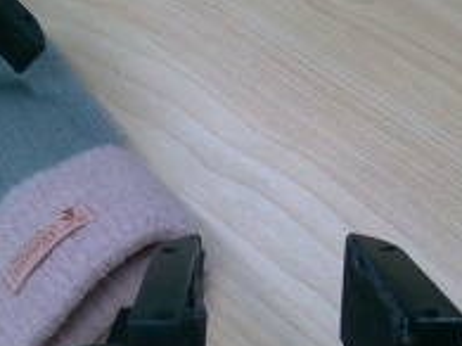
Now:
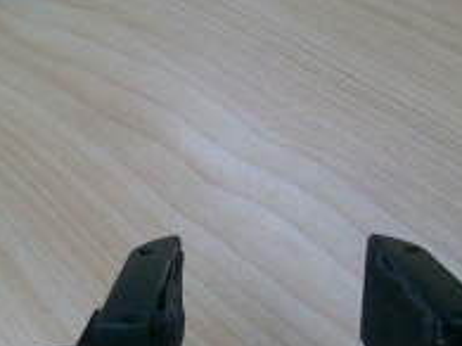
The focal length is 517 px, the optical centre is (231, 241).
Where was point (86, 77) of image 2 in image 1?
[97, 68]
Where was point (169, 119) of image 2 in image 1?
[173, 111]
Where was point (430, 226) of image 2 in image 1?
[396, 214]
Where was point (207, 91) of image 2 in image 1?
[207, 88]
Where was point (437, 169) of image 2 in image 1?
[403, 167]
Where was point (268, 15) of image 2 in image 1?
[263, 25]
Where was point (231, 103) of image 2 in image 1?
[228, 100]
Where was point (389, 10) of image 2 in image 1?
[368, 29]
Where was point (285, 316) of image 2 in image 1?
[273, 283]
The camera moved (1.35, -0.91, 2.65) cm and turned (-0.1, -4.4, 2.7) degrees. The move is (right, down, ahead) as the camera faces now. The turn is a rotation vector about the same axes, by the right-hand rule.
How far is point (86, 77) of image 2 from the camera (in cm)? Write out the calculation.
In image 1: (97, 68)
Lens distortion: small
Corrected for the turn = (97, 68) rotated by (0.1, 4.4, -2.7) degrees = (131, 75)
Parallax in x = 131 − 86 = 45 px
Pixels from centre = 131 − 231 = -100 px
Depth = (focal length × move right − pixels from centre × move ahead) ÷ parallax = (517 × 1.35 − (-100) × 2.65) ÷ 45 = (697.95 − (-265)) ÷ 45 = 962.95 ÷ 45 = 21.4 cm
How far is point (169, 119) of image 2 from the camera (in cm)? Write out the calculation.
In image 1: (173, 111)
Lens distortion: small
Corrected for the turn = (173, 111) rotated by (0.1, 4.4, -2.7) degrees = (207, 113)
Parallax in x = 207 − 169 = 38 px
Pixels from centre = 207 − 231 = -24 px
Depth = (focal length × move right − pixels from centre × move ahead) ÷ parallax = (517 × 1.35 − (-24) × 2.65) ÷ 38 = (697.95 − (-63.6)) ÷ 38 = 761.55 ÷ 38 = 20.0 cm
